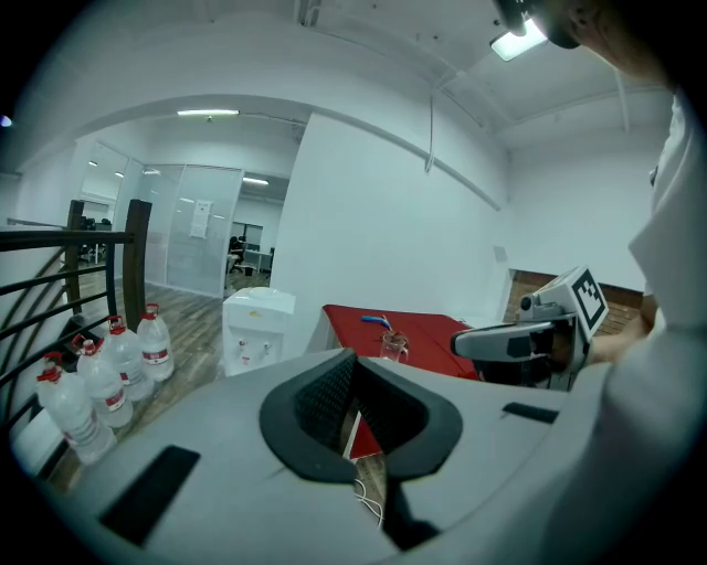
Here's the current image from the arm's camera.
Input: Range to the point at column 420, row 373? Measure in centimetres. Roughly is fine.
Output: 8 cm.
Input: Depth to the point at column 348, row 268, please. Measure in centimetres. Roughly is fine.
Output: 117 cm.
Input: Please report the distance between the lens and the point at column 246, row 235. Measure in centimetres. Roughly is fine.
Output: 491 cm.
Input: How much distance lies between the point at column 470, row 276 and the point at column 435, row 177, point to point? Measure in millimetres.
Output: 1068 mm.
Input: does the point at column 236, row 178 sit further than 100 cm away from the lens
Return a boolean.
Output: True
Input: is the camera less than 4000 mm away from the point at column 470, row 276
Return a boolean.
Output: True
